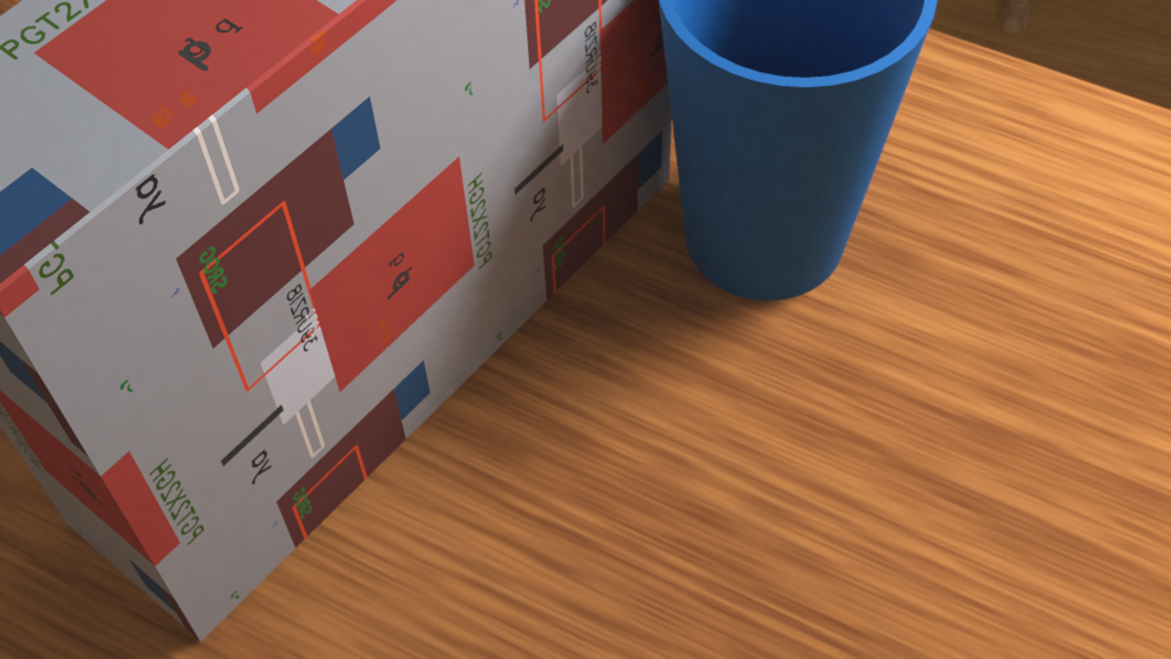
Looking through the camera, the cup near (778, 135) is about 37.9 centimeters away.
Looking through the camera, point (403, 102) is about 33.5 centimeters away.
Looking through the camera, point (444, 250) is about 38.7 centimeters away.
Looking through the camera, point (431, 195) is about 36.7 centimeters away.
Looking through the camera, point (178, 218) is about 29.5 centimeters away.
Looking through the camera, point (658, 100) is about 44.0 centimeters away.
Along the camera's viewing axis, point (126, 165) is 28.1 centimeters out.
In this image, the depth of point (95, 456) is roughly 31.5 centimeters.
